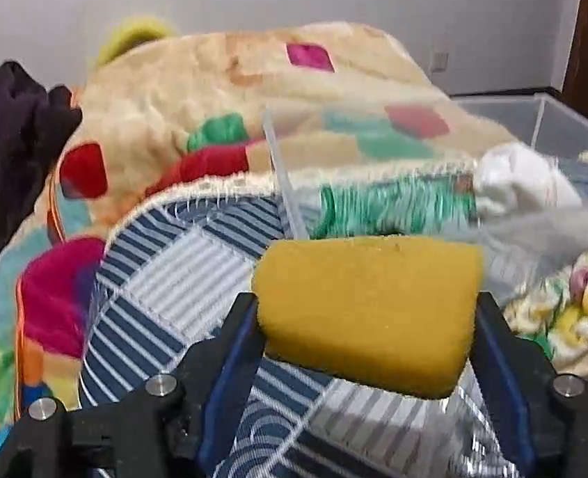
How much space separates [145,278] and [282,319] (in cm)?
19.0

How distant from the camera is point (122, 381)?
0.209 m

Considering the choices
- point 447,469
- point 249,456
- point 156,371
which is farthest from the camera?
point 156,371

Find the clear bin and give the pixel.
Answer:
(569,133)

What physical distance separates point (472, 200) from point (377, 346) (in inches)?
8.77

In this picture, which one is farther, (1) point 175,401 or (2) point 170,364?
(2) point 170,364

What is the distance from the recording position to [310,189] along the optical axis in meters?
0.343

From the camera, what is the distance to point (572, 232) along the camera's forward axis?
0.202 metres

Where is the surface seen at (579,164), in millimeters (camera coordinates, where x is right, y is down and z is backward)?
(233, -58, -291)

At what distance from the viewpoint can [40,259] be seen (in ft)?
1.486

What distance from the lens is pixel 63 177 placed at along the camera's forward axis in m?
0.578

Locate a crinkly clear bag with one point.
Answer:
(456, 454)

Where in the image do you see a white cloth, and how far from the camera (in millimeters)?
(518, 179), 259 millimeters

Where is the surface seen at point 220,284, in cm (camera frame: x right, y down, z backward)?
(-4.6, 2.8, -26.4)

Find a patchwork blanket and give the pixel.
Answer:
(254, 85)

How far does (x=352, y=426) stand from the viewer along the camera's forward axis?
18.9 cm

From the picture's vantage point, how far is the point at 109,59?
132.5 cm

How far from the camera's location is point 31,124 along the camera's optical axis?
0.579 meters

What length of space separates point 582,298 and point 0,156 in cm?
70.8

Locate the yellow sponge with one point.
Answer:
(367,312)

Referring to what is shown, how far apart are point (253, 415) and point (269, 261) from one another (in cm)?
11.4

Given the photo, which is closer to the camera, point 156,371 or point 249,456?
point 249,456
